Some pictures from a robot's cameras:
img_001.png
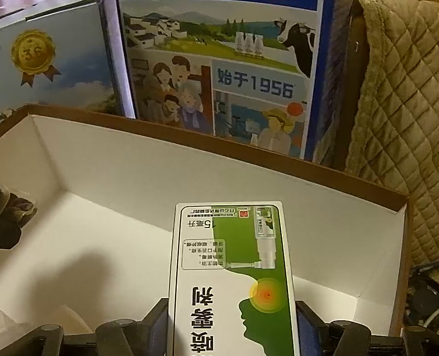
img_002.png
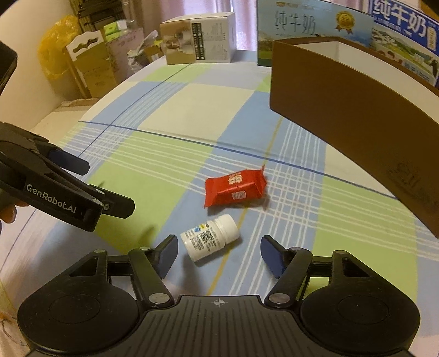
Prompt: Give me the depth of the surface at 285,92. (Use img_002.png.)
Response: 26.7 cm

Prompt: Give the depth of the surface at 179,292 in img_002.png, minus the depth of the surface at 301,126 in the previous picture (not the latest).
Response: -14.4 cm

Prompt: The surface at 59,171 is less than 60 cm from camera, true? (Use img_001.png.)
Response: yes

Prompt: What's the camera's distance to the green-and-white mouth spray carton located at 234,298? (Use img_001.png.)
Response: 12.5 cm

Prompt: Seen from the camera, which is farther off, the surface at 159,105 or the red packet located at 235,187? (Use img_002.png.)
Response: the surface at 159,105

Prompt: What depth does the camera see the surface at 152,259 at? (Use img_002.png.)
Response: 9.5 cm

